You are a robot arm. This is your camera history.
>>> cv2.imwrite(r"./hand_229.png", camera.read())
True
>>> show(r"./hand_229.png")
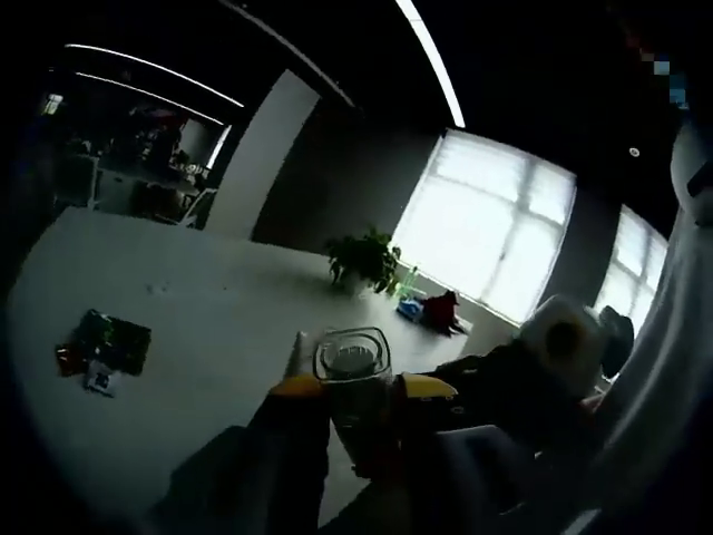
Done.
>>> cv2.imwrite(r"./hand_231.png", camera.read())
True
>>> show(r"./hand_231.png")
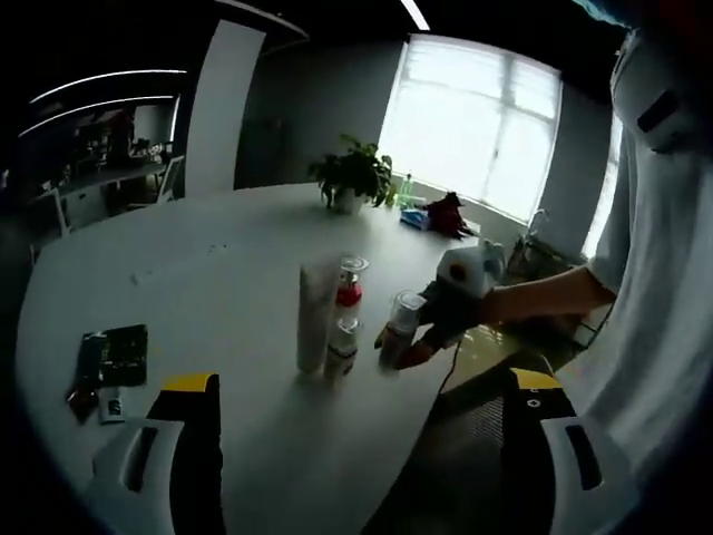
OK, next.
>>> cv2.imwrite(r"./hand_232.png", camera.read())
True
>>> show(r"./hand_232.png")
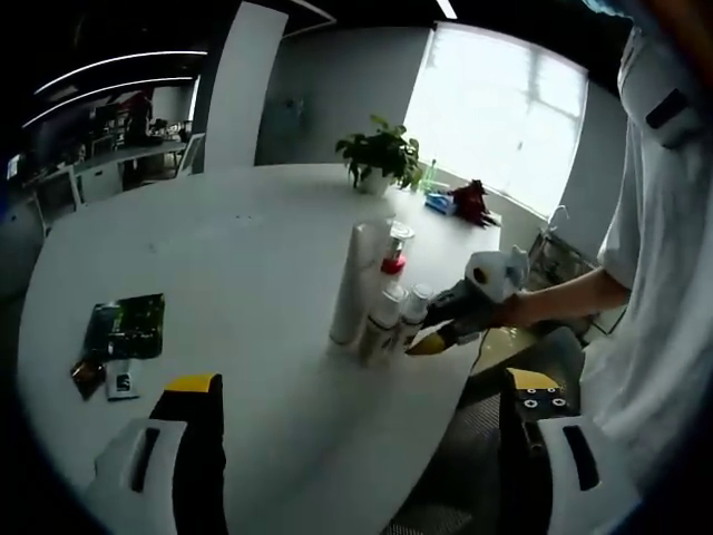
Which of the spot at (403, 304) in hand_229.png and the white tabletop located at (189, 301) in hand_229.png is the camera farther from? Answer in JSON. {"estimate": "spot at (403, 304) in hand_229.png"}
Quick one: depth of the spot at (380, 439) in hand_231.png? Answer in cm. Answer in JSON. {"estimate_cm": 24}
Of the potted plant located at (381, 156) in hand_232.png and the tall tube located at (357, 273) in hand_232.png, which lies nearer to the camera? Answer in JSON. {"estimate": "tall tube"}
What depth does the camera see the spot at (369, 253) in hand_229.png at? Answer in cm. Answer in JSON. {"estimate_cm": 107}
